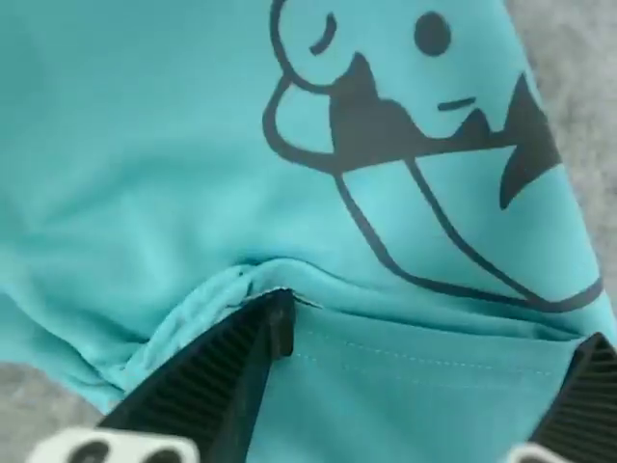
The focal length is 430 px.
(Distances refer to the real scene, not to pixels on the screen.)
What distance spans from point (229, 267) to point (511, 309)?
0.263 feet

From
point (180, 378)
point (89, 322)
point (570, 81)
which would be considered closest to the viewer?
point (180, 378)

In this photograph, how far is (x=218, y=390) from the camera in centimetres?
9.1

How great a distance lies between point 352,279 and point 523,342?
53mm

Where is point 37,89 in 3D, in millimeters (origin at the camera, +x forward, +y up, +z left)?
(100, 33, 64)

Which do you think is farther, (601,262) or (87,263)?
(601,262)

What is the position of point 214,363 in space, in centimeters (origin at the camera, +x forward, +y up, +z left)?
(9.6, -2.9, 2.3)

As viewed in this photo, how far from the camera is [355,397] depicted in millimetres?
126

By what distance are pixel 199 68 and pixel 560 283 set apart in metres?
0.112

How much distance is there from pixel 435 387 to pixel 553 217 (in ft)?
0.191

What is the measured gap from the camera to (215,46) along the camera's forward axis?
0.338 feet

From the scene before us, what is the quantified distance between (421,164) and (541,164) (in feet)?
0.106

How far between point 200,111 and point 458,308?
0.087m

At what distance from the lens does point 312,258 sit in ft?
0.384

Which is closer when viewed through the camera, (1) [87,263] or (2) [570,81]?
(1) [87,263]

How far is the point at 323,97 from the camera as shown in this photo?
0.109 metres

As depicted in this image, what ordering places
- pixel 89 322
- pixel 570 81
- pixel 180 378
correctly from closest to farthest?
1. pixel 180 378
2. pixel 89 322
3. pixel 570 81

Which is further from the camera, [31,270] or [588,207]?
[588,207]

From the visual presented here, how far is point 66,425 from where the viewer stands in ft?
0.398

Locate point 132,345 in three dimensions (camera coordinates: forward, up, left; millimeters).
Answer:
(113, -30, 48)

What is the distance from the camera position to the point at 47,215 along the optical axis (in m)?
0.105

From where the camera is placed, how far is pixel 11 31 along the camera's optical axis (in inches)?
3.75

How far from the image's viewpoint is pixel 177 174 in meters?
0.108
